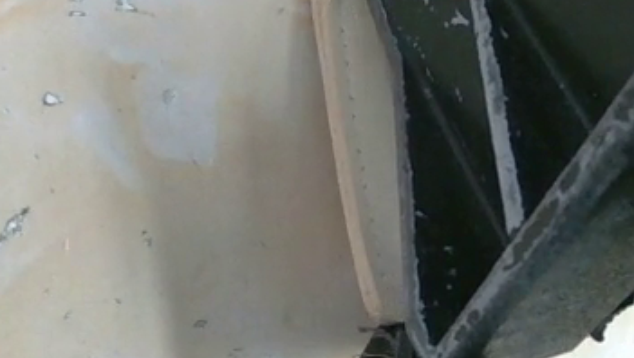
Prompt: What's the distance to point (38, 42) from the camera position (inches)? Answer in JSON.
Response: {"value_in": 4.8}

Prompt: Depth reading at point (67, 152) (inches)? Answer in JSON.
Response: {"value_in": 4.9}

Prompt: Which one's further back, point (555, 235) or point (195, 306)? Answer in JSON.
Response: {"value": "point (195, 306)"}

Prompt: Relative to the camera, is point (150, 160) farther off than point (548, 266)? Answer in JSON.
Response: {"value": true}

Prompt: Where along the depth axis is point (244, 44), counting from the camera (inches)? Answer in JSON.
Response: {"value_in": 5.2}

